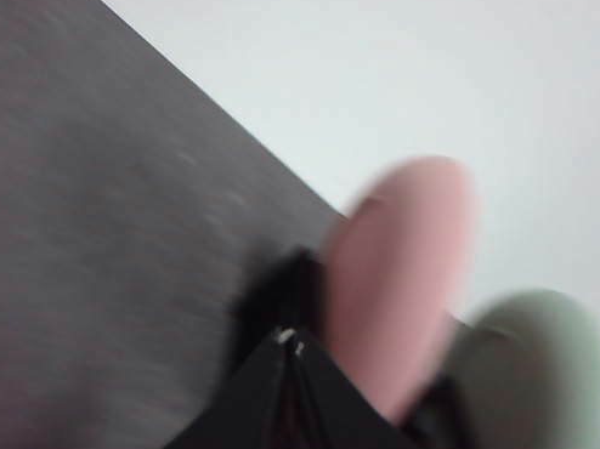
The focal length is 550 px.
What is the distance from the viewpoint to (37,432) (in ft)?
0.798

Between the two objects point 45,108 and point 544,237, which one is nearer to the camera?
point 45,108

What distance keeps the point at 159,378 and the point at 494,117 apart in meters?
0.584

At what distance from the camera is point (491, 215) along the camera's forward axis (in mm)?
803

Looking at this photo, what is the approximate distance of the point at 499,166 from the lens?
76.8cm

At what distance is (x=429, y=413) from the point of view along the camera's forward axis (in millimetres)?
457

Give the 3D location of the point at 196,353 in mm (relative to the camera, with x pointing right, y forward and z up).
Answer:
(-67, 357, -84)

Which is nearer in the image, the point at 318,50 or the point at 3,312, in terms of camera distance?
the point at 3,312

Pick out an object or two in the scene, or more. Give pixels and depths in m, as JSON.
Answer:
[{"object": "pink plate", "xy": [395, 277], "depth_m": 0.280}, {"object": "green plate", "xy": [535, 392], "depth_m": 0.354}]

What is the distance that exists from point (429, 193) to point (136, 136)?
296mm

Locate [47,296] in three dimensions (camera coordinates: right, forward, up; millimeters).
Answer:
(-135, 296, -39)

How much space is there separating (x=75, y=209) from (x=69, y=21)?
288 millimetres

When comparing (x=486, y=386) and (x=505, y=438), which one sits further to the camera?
(x=486, y=386)

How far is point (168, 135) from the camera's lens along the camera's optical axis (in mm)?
544

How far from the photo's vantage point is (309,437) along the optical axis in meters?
0.098

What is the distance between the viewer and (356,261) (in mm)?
338

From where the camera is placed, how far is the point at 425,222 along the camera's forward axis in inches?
11.38

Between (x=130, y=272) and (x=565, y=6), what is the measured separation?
0.606m
